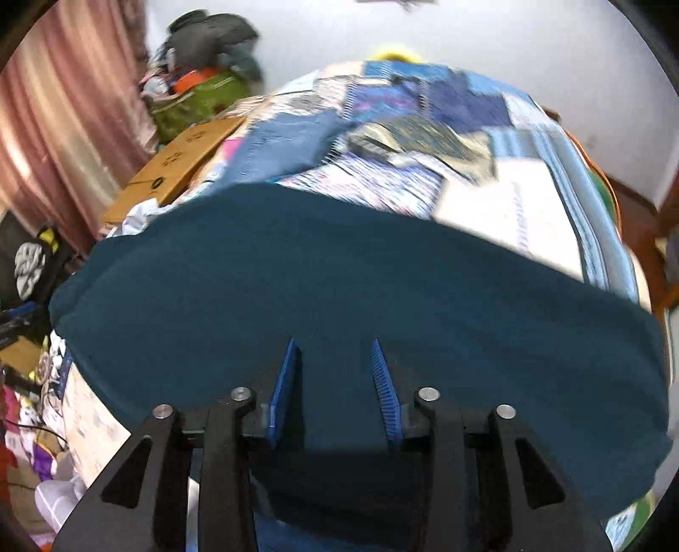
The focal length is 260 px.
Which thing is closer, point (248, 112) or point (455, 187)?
point (455, 187)

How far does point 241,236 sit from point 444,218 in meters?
0.209

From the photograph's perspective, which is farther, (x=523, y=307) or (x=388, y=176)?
(x=388, y=176)

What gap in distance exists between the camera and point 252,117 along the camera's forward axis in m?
0.610

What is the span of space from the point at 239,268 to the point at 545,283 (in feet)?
0.698

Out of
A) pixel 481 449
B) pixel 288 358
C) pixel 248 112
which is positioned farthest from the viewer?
pixel 248 112

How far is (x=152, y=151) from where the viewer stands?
51.35 inches

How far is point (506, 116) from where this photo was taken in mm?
383

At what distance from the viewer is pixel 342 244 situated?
18.0 centimetres

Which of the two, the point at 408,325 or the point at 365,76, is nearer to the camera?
the point at 408,325

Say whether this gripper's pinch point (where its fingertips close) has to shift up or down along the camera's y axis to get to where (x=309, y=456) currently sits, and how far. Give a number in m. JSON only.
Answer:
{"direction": "down", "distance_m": 0.039}

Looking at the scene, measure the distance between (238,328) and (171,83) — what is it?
1.940 metres

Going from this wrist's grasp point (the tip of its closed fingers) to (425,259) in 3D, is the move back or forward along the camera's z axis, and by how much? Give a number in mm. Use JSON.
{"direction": "forward", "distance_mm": 33}

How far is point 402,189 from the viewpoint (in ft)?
0.942

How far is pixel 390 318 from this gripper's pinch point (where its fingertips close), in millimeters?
35

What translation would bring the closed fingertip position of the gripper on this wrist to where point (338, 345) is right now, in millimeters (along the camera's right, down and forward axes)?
(2, -4, 0)

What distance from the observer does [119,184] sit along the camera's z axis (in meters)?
1.177

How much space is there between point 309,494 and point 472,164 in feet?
1.445

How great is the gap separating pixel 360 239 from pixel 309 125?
0.394 m

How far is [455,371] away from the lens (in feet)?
0.374

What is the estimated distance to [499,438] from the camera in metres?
0.053

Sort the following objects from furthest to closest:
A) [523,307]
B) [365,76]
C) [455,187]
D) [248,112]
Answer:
[248,112]
[365,76]
[455,187]
[523,307]

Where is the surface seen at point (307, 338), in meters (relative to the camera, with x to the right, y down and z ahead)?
(-0.013, 0.029, 0.134)

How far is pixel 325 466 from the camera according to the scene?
3.64 inches

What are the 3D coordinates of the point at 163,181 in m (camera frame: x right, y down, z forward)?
(-0.468, -0.280, 0.583)

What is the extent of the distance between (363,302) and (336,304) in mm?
15

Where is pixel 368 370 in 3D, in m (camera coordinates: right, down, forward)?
(0.017, 0.042, 0.120)
